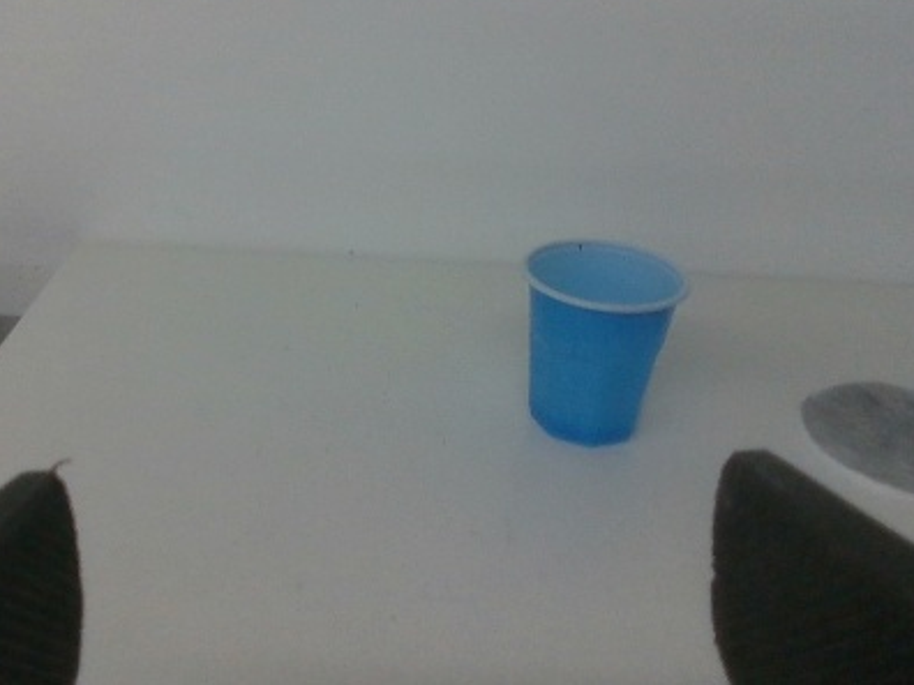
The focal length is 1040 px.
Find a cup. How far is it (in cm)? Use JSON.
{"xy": [601, 337], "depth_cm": 44.1}
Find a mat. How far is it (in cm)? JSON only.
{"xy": [910, 439], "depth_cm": 47.6}
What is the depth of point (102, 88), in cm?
61.7
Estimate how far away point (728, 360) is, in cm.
54.4
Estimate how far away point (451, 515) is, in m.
0.422
